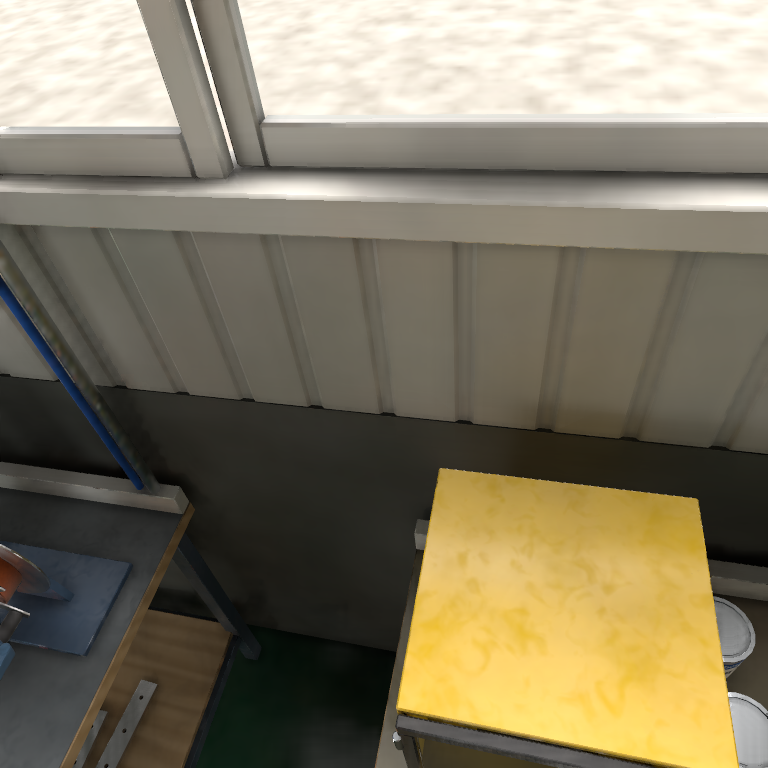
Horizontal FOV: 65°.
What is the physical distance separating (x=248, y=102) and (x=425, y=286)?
29.9 cm

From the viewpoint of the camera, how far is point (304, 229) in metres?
0.719

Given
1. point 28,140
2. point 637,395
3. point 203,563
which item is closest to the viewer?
point 28,140

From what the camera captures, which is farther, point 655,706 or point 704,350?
point 704,350

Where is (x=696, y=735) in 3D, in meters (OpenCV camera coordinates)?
(0.296, 0.333, 0.574)

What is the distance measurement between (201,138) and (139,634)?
1.501m

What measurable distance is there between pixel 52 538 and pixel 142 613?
0.281 meters

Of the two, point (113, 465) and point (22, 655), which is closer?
point (22, 655)

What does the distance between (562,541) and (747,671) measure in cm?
53.1

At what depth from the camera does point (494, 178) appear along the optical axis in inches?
26.53

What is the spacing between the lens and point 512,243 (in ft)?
2.213

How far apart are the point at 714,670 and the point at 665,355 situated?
37.4 centimetres

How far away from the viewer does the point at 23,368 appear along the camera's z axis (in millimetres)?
1124

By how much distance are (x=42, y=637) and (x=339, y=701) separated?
924mm

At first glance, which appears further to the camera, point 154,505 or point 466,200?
point 154,505

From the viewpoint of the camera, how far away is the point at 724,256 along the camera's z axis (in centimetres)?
66.8

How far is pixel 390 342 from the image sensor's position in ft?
2.869

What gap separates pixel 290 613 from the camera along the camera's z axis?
5.824 ft

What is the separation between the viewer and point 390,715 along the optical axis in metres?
0.983

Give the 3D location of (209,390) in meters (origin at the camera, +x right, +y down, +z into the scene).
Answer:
(-0.303, 0.011, 1.053)

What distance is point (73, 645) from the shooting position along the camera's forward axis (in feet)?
3.602

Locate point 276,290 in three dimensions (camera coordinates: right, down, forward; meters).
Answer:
(-0.150, -0.131, 0.848)

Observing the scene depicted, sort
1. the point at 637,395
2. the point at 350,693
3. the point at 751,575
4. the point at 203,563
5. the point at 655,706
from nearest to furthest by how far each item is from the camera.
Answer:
the point at 655,706, the point at 637,395, the point at 751,575, the point at 203,563, the point at 350,693
